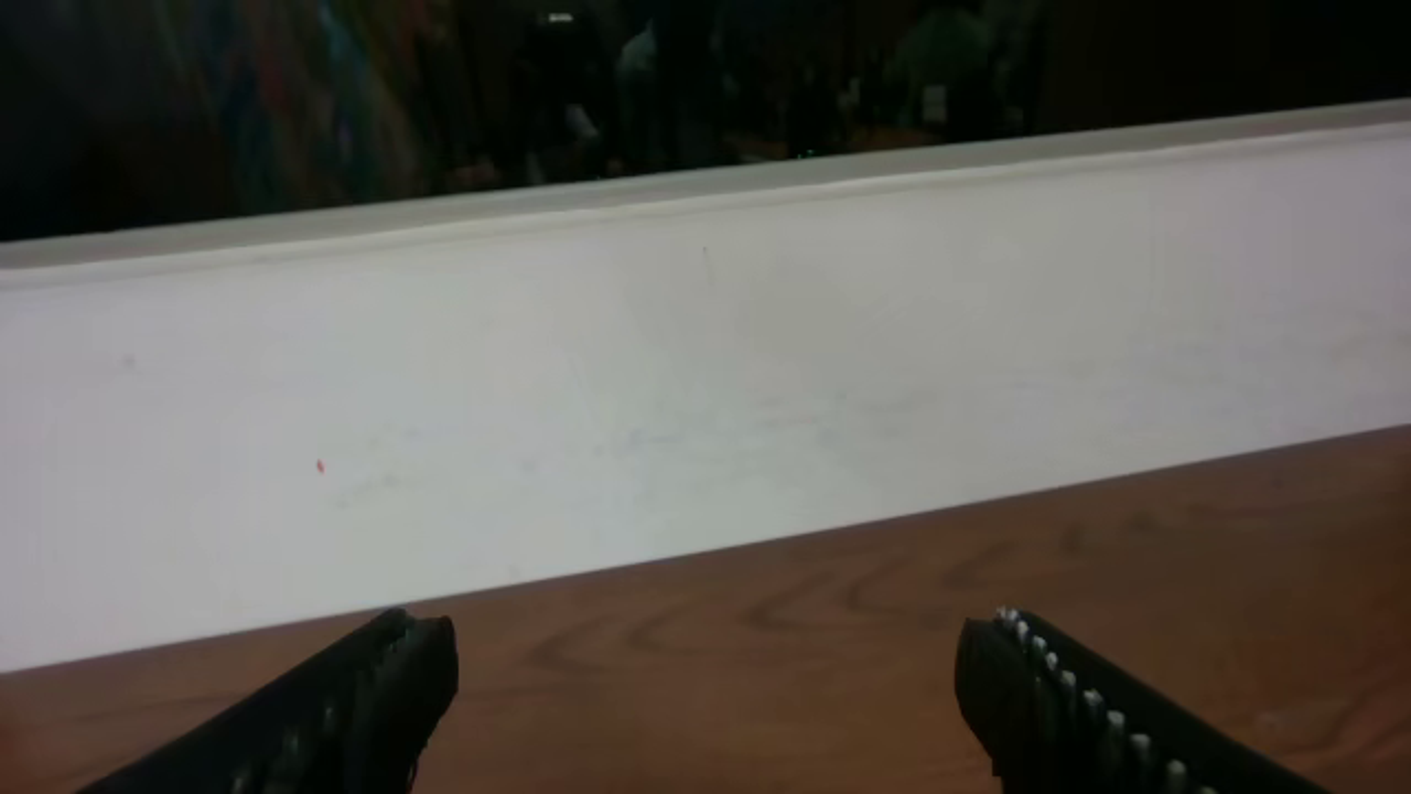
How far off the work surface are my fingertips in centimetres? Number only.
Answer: 42.4
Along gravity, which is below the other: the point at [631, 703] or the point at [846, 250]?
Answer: point at [631, 703]
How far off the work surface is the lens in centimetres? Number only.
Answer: 49.9
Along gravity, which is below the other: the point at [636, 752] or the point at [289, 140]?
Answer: point at [636, 752]
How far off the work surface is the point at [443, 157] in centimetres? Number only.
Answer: 40.7
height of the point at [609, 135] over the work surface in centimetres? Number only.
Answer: 41.1
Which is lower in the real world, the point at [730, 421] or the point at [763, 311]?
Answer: point at [730, 421]
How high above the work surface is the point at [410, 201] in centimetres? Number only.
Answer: 37.6
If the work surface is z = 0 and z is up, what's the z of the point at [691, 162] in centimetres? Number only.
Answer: 38.2
